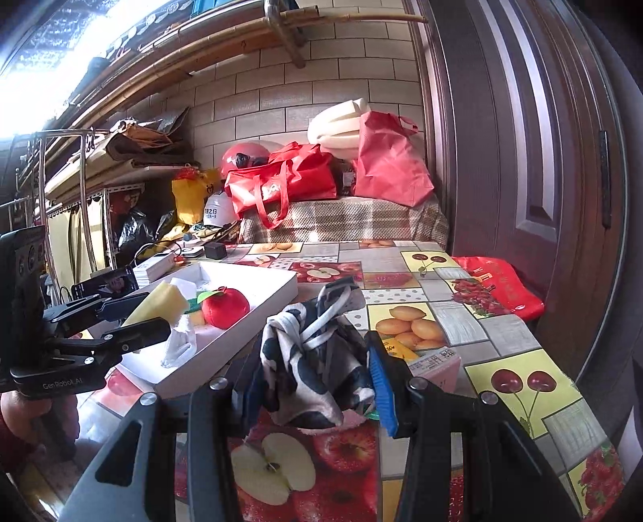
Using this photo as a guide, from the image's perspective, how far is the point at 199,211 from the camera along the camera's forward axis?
101.8cm

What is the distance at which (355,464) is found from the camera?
143mm

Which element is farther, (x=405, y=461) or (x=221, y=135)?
(x=221, y=135)

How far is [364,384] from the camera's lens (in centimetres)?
9.0

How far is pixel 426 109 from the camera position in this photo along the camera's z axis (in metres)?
0.780

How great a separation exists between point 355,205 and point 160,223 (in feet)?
2.982

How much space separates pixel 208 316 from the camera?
0.320m

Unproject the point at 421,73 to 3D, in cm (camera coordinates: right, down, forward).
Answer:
(43.1, -83.7, 72.1)

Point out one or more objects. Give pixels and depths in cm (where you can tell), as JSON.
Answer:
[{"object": "box", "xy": [261, 297]}, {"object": "sponge", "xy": [161, 303], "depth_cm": 15.8}, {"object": "black-and-white patterned cloth", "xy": [310, 361]}]

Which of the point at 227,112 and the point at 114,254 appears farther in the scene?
the point at 227,112

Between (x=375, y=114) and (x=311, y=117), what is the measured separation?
1.432ft

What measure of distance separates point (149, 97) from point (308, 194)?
142.5cm

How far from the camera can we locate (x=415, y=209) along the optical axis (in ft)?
2.369

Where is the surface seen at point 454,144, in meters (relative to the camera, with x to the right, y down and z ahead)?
(0.452, -0.426, 0.654)

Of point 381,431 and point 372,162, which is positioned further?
point 372,162

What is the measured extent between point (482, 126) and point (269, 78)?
3.338 feet

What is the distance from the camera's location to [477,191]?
0.676 m

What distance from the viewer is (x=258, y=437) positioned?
17.0cm
